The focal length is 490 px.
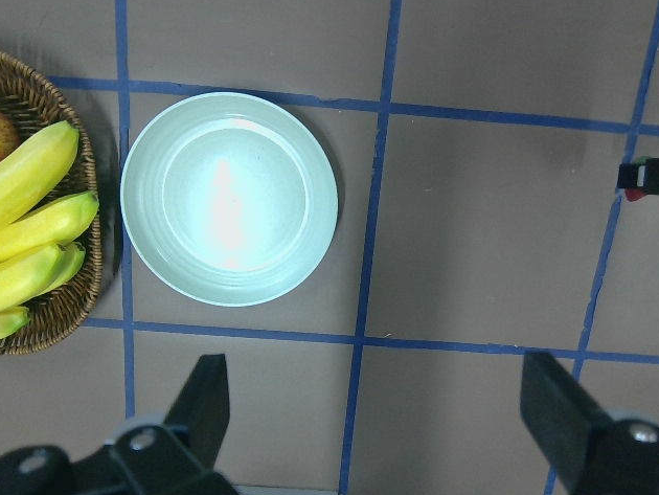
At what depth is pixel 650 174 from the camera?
1.030 ft

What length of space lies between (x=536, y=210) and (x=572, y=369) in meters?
0.18

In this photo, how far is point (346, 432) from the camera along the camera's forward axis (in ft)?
1.78

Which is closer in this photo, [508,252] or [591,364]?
[508,252]

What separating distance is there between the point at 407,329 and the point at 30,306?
377 millimetres

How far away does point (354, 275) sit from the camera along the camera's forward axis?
1.622 feet

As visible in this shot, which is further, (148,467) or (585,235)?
(585,235)

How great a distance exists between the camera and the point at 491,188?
47.1 cm

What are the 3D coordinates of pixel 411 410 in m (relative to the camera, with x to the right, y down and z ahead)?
(0.090, 0.179, 0.536)

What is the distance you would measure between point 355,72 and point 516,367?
34.8cm

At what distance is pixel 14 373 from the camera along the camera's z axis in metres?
0.52

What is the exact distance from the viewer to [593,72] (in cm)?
44.3

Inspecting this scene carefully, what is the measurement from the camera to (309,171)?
45.3 cm

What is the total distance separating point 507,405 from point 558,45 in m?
0.37

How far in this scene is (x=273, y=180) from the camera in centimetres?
46.1

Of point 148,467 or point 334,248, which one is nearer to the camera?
point 148,467

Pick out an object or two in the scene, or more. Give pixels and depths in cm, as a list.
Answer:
- plate (228,199): 46.6 cm

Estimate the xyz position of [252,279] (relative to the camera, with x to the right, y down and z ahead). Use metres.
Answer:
(-0.075, 0.032, 0.481)
